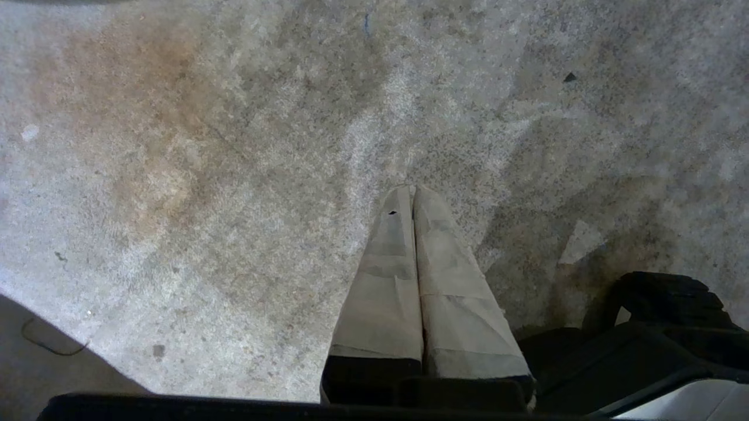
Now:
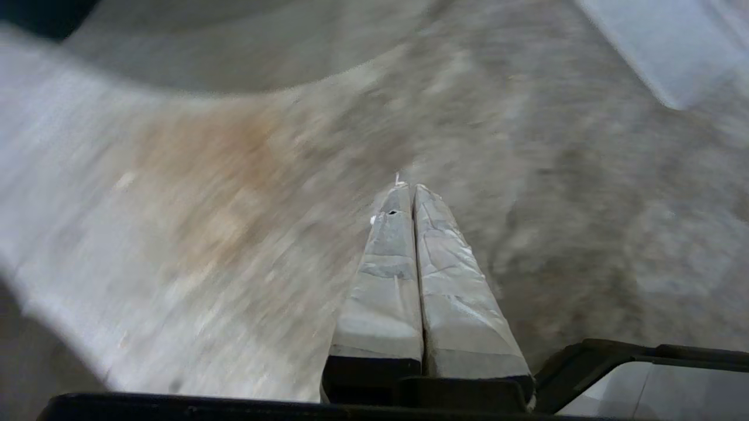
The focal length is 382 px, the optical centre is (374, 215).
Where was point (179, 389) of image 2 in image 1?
[163, 354]
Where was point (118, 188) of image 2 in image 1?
[26, 141]
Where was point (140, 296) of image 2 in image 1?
[94, 264]
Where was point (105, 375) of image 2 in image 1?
[82, 346]
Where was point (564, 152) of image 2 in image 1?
[605, 46]
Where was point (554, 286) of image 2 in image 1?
[572, 226]
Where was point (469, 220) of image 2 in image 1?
[469, 152]
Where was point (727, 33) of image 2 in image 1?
out of view
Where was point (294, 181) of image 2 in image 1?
[241, 116]
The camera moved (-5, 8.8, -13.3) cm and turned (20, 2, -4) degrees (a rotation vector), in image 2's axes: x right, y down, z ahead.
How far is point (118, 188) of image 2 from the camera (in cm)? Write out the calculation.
Match in image 1: (26, 141)
Lens distortion: small
Corrected for the turn = (26, 141) rotated by (-20, -2, 4) degrees = (9, 250)
Shift in x = 9 - 118 = -109 px
Pixels from centre = 9 - 374 = -365 px
Depth = (focal length · move right - pixels from centre · move ahead) / shift = (382 · (-5) - (-365) · (-13.3)) / (-109) = (-1910 - 4854.5) / (-109) = -6764.5 / (-109) = 62.1 cm
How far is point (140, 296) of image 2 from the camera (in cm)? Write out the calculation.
Match in image 1: (94, 264)
Lens distortion: small
Corrected for the turn = (94, 264) rotated by (-20, -2, 4) degrees = (33, 392)
Shift in x = 33 - 140 = -107 px
Pixels from centre = 33 - 374 = -341 px
Depth = (focal length · move right - pixels from centre · move ahead) / shift = (382 · (-5) - (-341) · (-13.3)) / (-107) = (-1910 - 4535.3) / (-107) = -6445.3 / (-107) = 60.2 cm
